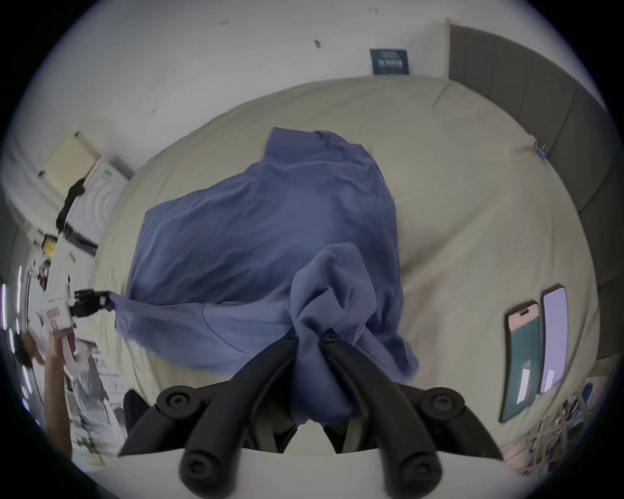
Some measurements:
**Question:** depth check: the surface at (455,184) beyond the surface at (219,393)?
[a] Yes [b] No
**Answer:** a

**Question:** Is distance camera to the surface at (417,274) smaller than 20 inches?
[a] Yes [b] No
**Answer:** a

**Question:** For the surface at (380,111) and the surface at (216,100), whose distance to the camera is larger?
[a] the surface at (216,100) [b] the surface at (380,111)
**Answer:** a

